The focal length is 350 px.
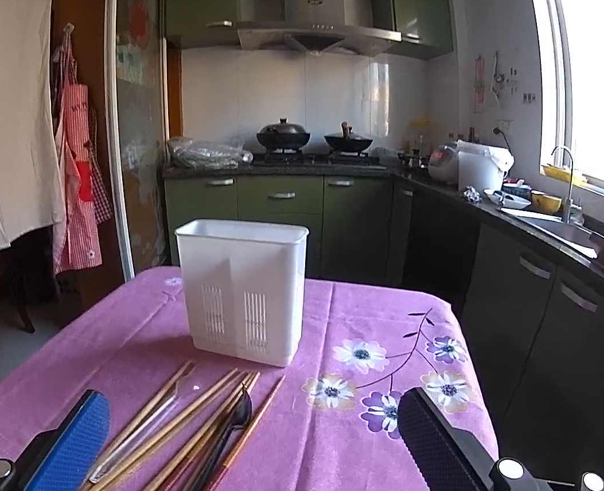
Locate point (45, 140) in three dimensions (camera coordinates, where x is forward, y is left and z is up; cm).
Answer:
(109.0, 98.5, 46.3)

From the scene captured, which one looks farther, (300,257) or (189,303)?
(189,303)

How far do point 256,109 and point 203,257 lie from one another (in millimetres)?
2117

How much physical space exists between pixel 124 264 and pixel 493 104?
209.0 centimetres

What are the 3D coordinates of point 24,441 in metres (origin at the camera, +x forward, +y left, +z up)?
(0.237, 0.282, -0.195)

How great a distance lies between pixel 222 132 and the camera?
2282mm

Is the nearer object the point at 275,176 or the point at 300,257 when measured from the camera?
the point at 300,257

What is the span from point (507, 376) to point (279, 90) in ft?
6.926

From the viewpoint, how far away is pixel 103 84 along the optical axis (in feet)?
3.779

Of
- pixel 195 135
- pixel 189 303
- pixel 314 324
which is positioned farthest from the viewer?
pixel 195 135

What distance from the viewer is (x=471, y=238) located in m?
1.164

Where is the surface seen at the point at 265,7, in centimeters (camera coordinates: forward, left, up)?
(202.4, 17.2, 165.4)

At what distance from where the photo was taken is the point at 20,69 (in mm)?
907

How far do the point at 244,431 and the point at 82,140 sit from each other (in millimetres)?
1334

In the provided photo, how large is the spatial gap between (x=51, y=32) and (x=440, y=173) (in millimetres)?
1887

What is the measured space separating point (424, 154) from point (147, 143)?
1.777m

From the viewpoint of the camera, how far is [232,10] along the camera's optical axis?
5.673ft

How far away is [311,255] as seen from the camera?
2.074 meters

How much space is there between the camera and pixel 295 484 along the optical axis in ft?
0.818

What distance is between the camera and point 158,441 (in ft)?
0.907

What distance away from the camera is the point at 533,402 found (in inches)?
29.33

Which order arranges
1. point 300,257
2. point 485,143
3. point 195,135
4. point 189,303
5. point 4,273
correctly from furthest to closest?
1. point 195,135
2. point 485,143
3. point 4,273
4. point 189,303
5. point 300,257
